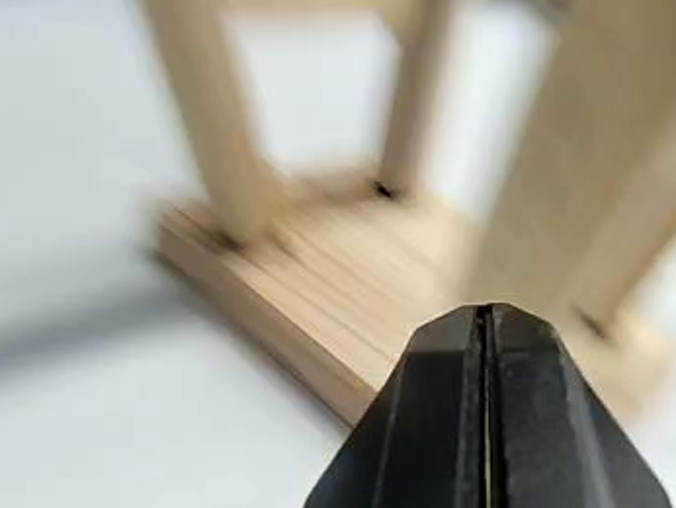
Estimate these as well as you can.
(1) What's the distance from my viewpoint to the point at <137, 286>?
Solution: 28.2 centimetres
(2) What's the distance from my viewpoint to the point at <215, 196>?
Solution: 24.8 centimetres
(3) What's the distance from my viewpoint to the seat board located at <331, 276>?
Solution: 26.0 centimetres
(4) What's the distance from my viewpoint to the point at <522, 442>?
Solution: 5.9 centimetres
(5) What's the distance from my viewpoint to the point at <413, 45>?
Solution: 26.5 centimetres
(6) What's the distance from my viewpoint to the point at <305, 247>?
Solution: 27.6 centimetres
